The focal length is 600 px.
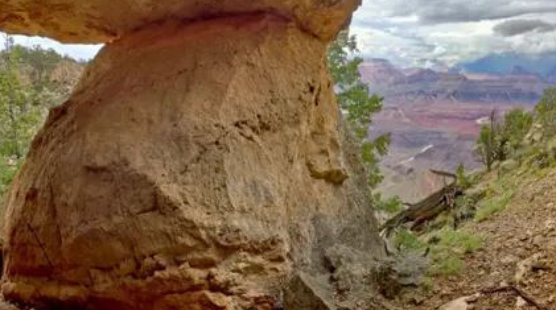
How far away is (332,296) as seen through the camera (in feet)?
15.4

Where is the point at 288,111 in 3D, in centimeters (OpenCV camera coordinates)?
(10, -40, 553)

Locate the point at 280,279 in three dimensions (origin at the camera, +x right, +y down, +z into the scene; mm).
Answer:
(19, 976, 4764)

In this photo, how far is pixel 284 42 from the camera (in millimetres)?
5692

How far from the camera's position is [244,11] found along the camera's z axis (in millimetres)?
5605

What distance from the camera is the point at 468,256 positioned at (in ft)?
17.2

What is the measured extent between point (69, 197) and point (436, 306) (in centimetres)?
309

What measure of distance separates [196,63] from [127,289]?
2032 mm

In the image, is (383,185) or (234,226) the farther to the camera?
(383,185)

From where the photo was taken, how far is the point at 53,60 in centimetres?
2432

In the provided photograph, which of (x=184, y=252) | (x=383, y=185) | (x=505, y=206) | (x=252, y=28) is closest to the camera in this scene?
(x=184, y=252)

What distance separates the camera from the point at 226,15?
5.64 m

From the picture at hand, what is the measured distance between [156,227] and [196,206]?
0.35 metres

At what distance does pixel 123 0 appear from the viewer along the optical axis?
17.8ft

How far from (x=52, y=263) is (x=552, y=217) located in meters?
4.37

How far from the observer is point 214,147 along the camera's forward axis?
5.00 metres

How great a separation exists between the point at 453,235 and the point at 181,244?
2602mm

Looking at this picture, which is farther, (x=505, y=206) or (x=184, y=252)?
(x=505, y=206)

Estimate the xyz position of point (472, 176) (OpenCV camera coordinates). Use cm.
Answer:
(342, 37, 1071)

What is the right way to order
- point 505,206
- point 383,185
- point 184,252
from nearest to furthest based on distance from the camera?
point 184,252 → point 505,206 → point 383,185

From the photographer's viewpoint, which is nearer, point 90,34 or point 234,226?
point 234,226

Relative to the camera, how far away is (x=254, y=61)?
5.45m

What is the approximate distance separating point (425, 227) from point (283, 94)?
420 centimetres
